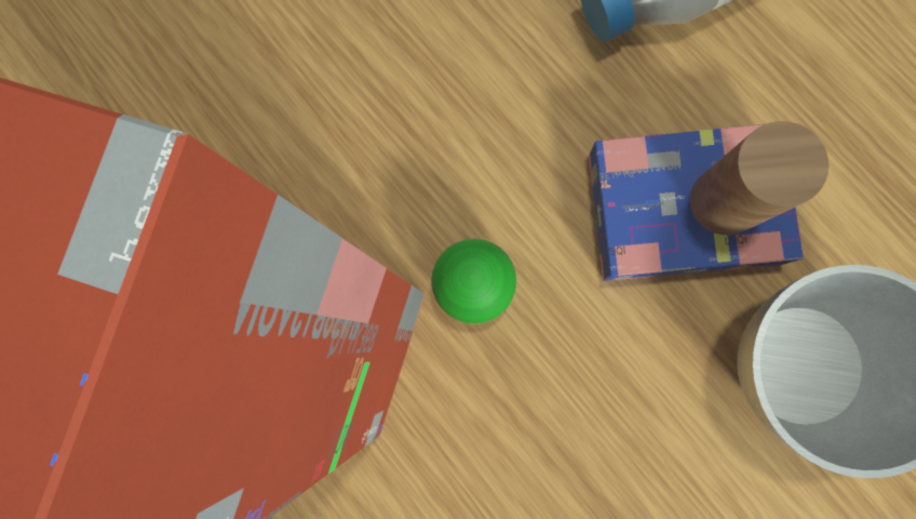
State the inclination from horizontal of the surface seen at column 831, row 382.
0°
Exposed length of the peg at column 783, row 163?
6.3 cm
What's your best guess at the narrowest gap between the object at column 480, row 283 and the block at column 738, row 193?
4.3 cm
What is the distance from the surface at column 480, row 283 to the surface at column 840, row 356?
17.2 cm
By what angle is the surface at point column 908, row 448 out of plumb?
6°
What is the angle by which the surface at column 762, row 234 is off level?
0°
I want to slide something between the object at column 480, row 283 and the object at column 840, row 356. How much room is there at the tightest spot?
9.9 cm
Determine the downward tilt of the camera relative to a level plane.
82°
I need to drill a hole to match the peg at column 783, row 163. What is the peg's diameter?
3.2 cm
